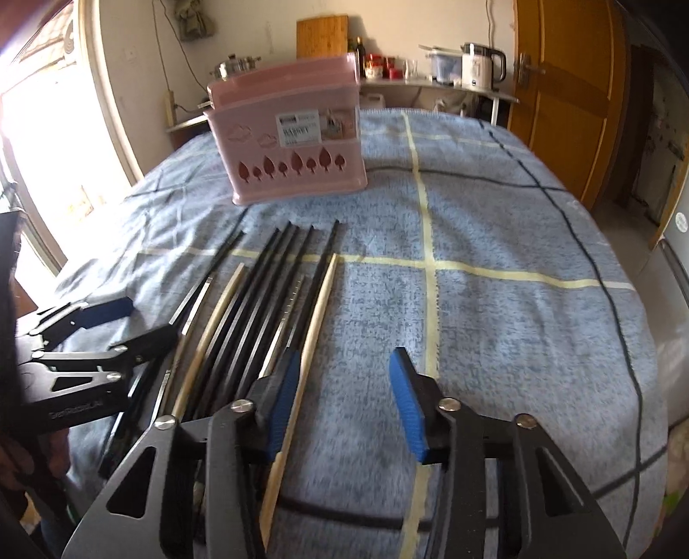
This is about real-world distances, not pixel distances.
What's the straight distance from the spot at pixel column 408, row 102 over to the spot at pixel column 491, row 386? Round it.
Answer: Approximately 163 centimeters
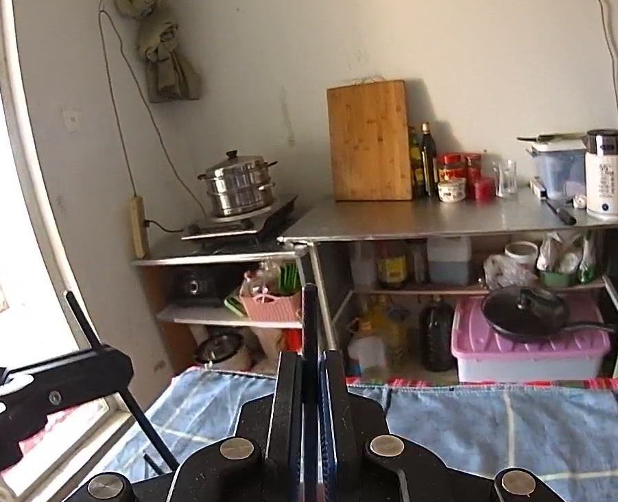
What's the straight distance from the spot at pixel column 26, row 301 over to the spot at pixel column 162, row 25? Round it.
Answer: Approximately 283 centimeters
